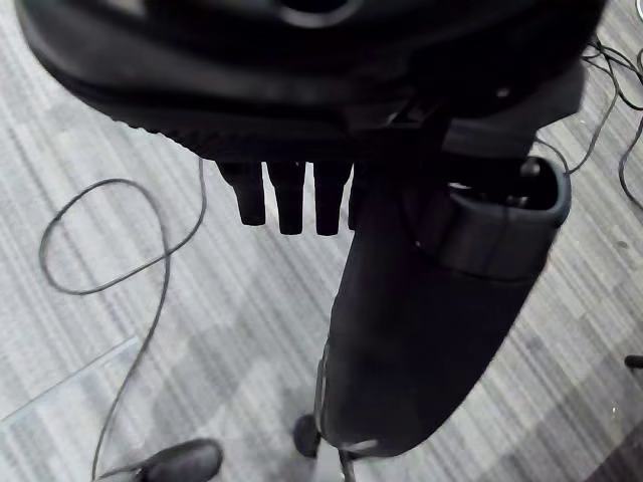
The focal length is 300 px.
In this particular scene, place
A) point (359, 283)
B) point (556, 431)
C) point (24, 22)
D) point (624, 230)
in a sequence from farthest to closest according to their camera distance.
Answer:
point (624, 230) → point (556, 431) → point (359, 283) → point (24, 22)

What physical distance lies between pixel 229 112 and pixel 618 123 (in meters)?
1.223

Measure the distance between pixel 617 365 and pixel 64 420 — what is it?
112.0 centimetres

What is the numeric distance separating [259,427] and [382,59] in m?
0.641

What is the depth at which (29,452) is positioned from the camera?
510 mm

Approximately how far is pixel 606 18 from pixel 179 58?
4.986 feet

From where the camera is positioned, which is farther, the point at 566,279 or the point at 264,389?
the point at 566,279

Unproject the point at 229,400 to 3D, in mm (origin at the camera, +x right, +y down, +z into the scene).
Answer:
(-202, 271, 565)

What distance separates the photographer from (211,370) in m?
0.574

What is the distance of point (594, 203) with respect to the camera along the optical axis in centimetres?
79.0

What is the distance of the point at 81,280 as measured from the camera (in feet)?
1.910

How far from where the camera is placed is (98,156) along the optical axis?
2.070 feet

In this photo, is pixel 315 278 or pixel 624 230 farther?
pixel 624 230

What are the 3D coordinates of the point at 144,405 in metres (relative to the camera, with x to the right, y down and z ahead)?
(-0.350, 0.273, 0.549)

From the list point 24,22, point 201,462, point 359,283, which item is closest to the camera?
point 24,22

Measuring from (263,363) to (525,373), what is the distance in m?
0.544

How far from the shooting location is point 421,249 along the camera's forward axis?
0.062 metres

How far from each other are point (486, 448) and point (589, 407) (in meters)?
0.255

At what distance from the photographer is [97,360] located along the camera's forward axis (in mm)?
558

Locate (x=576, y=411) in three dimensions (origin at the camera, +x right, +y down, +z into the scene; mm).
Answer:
(499, 332, 643)

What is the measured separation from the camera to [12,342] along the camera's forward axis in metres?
0.546

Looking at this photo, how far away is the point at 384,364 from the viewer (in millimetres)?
85

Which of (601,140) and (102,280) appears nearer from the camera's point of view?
(102,280)
